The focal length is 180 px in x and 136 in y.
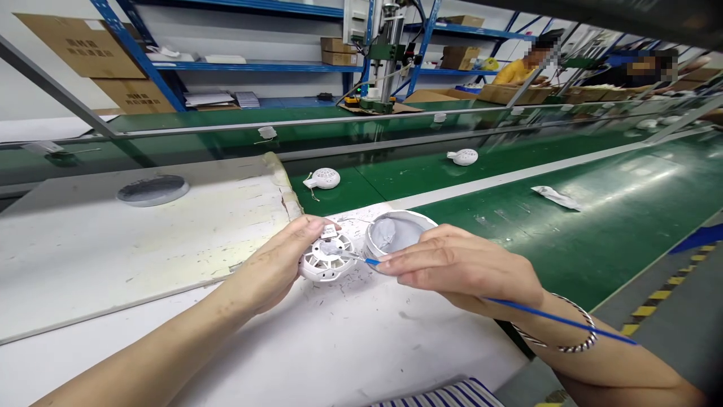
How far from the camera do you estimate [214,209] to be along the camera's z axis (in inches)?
13.02

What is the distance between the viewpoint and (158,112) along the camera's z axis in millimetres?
1523

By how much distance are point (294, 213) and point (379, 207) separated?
17.1 cm

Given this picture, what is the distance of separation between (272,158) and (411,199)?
38.5 cm

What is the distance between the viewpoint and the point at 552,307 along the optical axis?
0.452 feet

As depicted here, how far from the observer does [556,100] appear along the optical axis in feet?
4.51

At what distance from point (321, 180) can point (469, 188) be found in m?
0.38

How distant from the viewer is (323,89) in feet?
7.53

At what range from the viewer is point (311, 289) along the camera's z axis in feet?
0.81

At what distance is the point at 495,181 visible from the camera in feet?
1.61

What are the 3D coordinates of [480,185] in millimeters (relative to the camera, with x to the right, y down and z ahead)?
(333, -63, 472)

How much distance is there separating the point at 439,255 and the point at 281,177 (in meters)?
0.37

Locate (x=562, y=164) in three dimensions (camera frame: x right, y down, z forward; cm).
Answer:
(65.1, -16.3, 55.6)

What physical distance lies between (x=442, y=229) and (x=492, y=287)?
61 millimetres

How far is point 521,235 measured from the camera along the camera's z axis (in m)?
0.35

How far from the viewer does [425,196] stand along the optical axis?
1.376ft

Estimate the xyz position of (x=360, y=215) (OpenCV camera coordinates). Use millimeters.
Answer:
(9, 31, 352)
